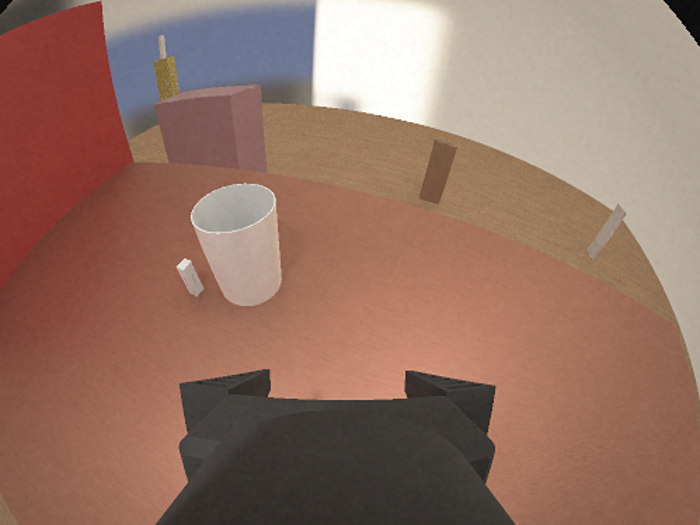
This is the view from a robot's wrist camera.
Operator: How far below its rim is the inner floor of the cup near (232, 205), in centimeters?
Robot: 12 cm
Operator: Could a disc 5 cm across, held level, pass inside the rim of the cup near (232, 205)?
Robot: yes
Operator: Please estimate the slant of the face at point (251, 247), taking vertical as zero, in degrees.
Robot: 2 degrees
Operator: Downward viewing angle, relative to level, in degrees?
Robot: 45 degrees
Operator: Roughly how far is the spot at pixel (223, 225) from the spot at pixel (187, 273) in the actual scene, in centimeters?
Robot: 8 cm
